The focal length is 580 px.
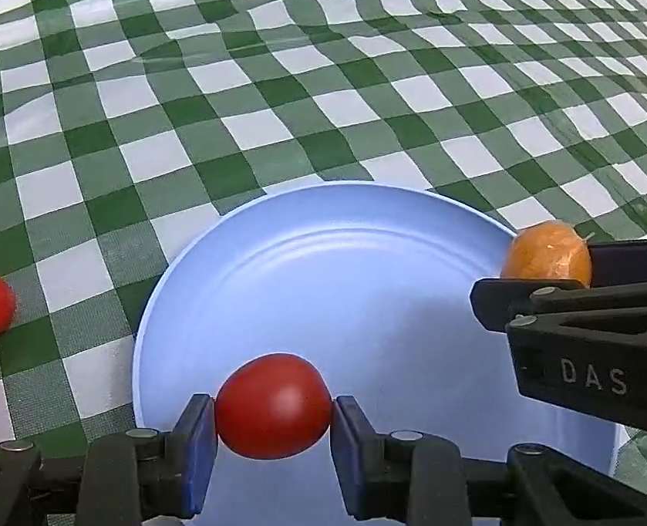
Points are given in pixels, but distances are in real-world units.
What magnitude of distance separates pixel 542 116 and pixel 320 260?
0.23m

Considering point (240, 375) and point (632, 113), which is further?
point (632, 113)

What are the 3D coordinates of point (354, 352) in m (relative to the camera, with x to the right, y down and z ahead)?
(0.014, 0.039, 0.247)

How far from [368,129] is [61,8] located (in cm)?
26.0

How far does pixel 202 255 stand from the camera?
0.797 ft

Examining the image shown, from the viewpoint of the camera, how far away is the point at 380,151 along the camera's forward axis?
33.8 cm

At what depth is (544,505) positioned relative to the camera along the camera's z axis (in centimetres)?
7.6

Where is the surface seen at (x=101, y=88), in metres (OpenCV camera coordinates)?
(-0.140, -0.112, 0.334)

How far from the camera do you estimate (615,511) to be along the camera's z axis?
7.4 centimetres

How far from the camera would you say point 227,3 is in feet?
1.36

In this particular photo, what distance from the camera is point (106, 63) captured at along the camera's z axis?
35.7 centimetres

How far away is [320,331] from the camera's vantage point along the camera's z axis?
9.87 inches

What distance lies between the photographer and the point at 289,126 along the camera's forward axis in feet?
1.10

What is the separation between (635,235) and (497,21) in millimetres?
256

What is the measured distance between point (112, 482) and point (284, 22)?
394 millimetres

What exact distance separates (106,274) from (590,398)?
0.710 ft

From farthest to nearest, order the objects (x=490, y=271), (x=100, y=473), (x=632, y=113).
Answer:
(x=632, y=113)
(x=490, y=271)
(x=100, y=473)

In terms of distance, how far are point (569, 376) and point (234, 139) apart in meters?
0.24

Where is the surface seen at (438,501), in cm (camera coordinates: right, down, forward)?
(1.7, 3.5, 7.9)

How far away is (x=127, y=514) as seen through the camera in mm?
72

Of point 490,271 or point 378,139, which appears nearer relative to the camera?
point 490,271

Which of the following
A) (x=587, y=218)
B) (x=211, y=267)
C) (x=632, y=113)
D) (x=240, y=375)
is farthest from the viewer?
(x=632, y=113)

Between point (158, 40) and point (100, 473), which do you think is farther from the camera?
point (158, 40)
